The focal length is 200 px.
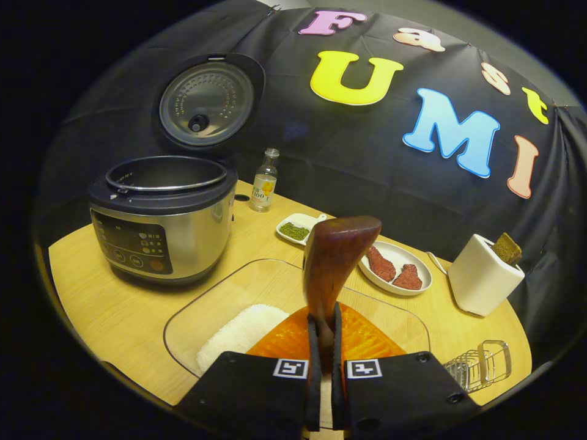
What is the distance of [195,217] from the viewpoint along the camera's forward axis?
201 mm

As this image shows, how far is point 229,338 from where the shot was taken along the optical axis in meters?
0.156

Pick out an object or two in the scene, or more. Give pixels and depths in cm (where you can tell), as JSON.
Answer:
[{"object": "wire holder", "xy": [480, 364]}, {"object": "clear glass dish", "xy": [276, 286]}, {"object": "dark wooden spoon", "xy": [334, 260], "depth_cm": 8.3}, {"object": "rice cooker", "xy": [162, 220], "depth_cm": 16.9}, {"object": "table", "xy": [104, 305]}, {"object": "white container", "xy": [483, 281], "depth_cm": 24.2}]

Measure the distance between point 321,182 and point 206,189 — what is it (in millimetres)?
523

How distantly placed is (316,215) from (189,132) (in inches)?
18.91

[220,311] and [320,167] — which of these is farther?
[320,167]

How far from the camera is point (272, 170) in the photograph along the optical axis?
0.522 metres

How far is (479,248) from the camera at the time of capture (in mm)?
311

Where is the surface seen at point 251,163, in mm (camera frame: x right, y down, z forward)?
(-174, -255, 747)

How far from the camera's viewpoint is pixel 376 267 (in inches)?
15.53

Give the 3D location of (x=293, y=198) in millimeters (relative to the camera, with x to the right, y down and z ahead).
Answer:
(-2, -92, 753)

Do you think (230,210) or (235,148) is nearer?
(230,210)

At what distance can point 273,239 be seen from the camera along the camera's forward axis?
0.449 metres

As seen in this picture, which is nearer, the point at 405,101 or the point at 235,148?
the point at 405,101

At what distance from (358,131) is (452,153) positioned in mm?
353

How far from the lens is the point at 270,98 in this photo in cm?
60.0

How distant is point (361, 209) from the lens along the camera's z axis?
66.9cm

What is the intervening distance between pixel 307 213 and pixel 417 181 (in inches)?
15.89
